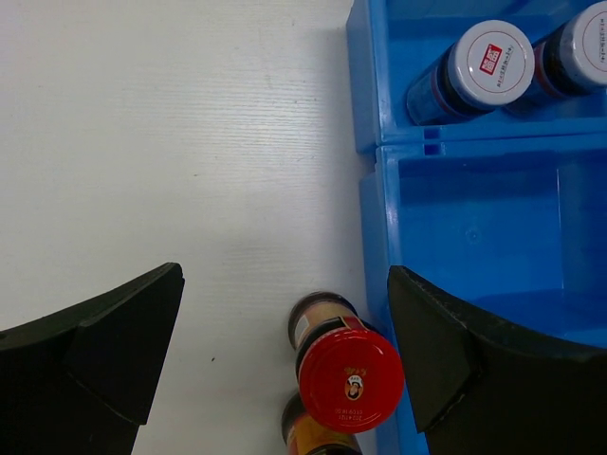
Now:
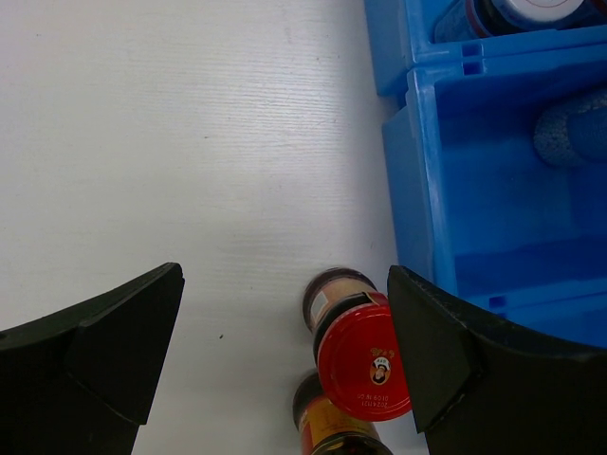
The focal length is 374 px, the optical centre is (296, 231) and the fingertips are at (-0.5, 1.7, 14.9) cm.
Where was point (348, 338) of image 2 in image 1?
[326, 358]
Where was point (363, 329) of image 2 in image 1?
[339, 349]
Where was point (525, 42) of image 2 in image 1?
[479, 130]
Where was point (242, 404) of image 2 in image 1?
[233, 421]
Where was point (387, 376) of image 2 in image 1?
[360, 392]
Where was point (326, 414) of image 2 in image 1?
[311, 429]
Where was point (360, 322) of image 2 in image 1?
[336, 344]
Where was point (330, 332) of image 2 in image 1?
[310, 352]
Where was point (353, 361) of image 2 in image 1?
[330, 379]
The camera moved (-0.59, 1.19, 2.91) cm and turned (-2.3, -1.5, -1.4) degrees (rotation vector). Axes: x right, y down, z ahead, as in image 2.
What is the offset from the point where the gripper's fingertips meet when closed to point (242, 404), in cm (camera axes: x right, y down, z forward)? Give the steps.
Match in image 1: (233, 421)
Lens distortion: small
Without the rotation = (233, 421) rotated by (2.3, 1.5, 1.4) degrees = (240, 400)
Parallax in y = 400 - 404 = -4 px, too small to triangulate
Estimated depth: about 33.8 cm
Right of the camera: about -4.9 cm
Down from the camera: about 15.8 cm
From the fingertips = (right, down, depth) - fingertips = (-4.9, 15.8, 33.8) - (-0.5, 1.7, 14.9) = (-4.4, 14.1, 18.9) cm
Between the fingers? no
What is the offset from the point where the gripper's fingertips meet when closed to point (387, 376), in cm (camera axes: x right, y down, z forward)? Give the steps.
Match in image 1: (360, 392)
Lens distortion: small
Without the rotation = (360, 392) rotated by (2.3, 1.5, 1.4) degrees = (365, 377)
Parallax in x = 365 - 387 = -22 px
Pixels from centre = 365 - 296 = 69 px
Depth = (focal length * move right - pixels from centre * move ahead) / parallax = (374 * (-0.59) - 69 * 2.91) / (-22) = (-220.66 - 200.79) / (-22) = -421.45 / (-22) = 19.2 cm
Right of the camera = (x - centre x) * depth / focal length = (387 - 296) * 19.2 / 374 = 4.7 cm
Down from the camera = (y - centre y) * depth / focal length = (376 - 231) * 19.2 / 374 = 7.4 cm
From the fingertips = (right, down, depth) - fingertips = (4.7, 7.4, 19.2) - (-0.5, 1.7, 14.9) = (5.2, 5.7, 4.3) cm
Between the fingers? no
